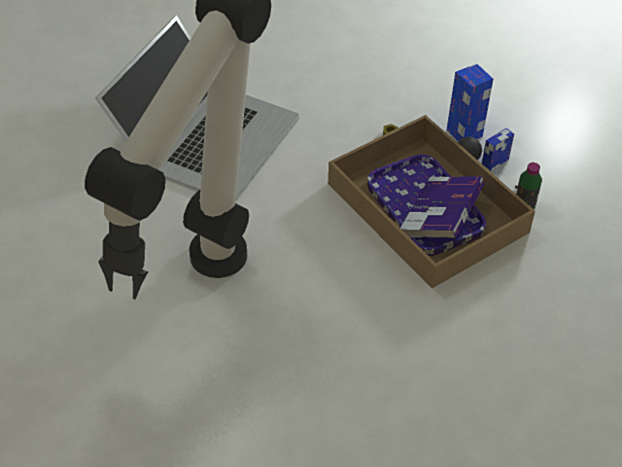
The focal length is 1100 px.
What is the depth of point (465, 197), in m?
2.56
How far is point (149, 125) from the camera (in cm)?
201.2
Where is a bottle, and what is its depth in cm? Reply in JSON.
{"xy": [530, 185], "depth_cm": 258.0}
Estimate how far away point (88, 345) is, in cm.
235.8
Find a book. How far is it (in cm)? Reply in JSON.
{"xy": [442, 207], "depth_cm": 256.2}
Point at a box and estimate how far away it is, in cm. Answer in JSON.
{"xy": [469, 102], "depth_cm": 269.2}
